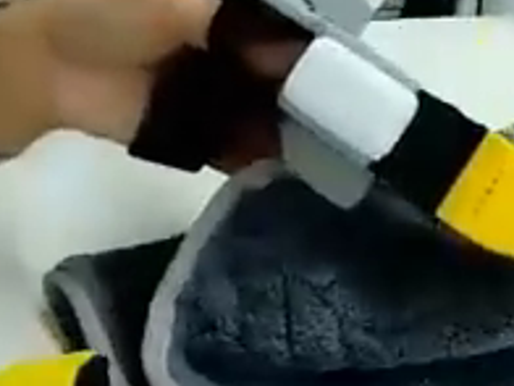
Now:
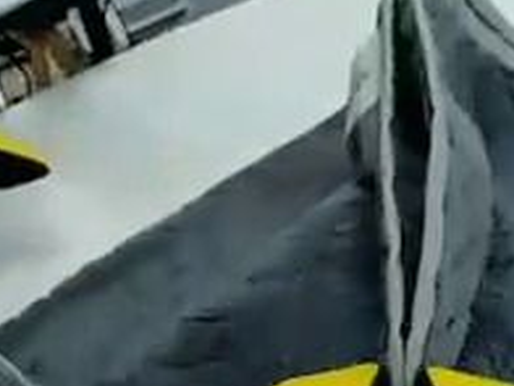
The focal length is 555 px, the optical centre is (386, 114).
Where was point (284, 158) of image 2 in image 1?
hidden
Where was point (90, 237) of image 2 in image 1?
hidden
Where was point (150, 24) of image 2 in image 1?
hidden
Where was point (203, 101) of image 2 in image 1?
hidden
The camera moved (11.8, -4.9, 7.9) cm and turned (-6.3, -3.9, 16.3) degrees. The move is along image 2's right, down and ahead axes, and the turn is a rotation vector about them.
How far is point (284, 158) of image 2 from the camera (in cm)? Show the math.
In image 1: hidden, so can't triangulate
Depth by eye ≈ 31.0 cm
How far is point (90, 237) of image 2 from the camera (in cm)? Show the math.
In image 1: hidden, so can't triangulate
Depth by eye ≈ 27.8 cm
